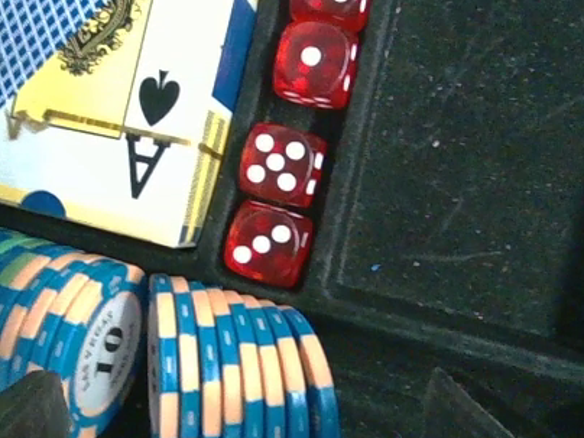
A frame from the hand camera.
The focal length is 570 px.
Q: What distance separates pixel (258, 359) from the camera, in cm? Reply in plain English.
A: The range from the camera to pixel (258, 359) is 10.6 cm.
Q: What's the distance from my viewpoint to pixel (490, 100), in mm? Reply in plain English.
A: Seen from the camera, pixel (490, 100) lies at a depth of 129 mm.
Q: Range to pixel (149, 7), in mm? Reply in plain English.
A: The camera sees pixel (149, 7) at a depth of 117 mm.
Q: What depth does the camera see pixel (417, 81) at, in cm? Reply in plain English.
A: Pixel (417, 81) appears at a camera distance of 13.2 cm.
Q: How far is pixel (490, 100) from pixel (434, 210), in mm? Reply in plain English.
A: The Euclidean distance from pixel (490, 100) to pixel (434, 210) measures 27 mm.
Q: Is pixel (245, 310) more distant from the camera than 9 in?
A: No
